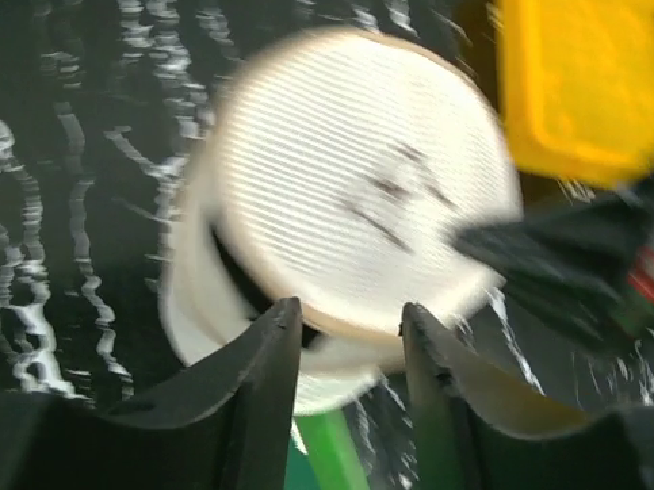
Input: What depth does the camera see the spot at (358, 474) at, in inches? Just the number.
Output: 13.6
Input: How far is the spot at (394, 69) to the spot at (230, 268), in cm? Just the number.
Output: 13.3
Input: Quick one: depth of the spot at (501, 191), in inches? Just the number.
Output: 10.7
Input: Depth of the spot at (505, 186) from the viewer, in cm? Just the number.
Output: 27.3
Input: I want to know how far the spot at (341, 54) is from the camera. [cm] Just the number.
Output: 25.9
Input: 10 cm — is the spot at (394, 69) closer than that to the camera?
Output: No.
